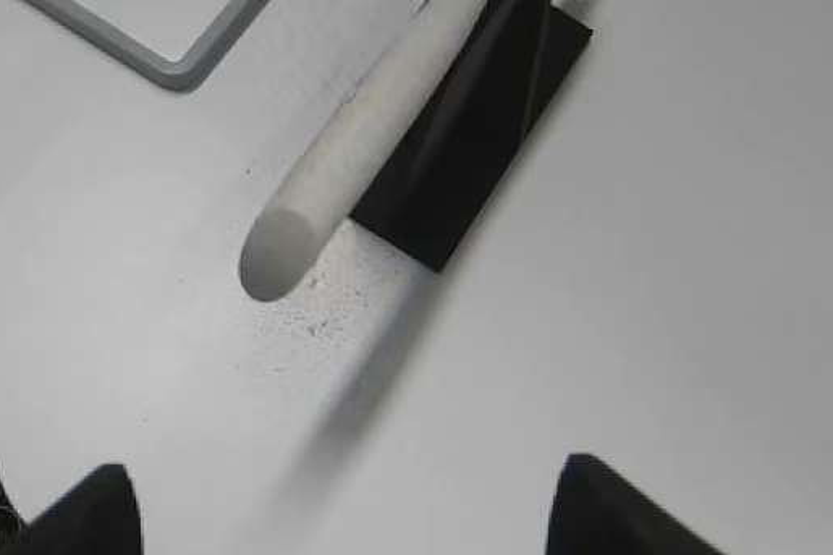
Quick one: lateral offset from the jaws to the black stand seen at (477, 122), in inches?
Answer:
2.6 inches right.
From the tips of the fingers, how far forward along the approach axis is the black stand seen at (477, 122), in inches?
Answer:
11.2 inches.
